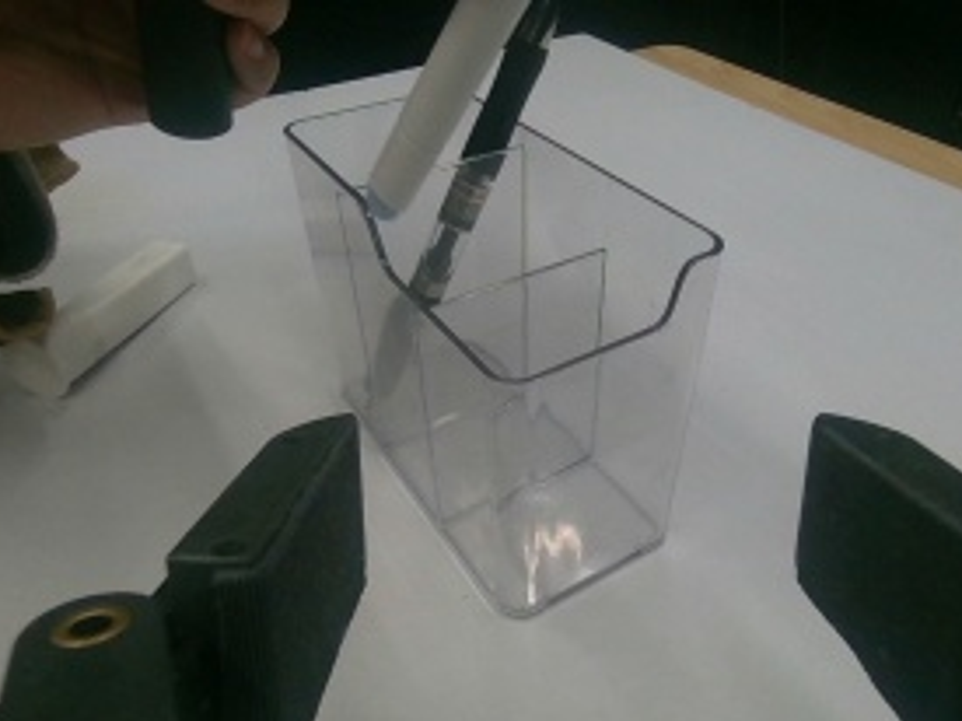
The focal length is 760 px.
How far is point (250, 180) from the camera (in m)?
0.436
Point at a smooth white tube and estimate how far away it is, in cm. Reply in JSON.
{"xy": [152, 278], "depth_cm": 32.4}
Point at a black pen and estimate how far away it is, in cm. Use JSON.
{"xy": [515, 75], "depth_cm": 21.4}
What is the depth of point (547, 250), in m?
0.234
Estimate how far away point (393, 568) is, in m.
0.229
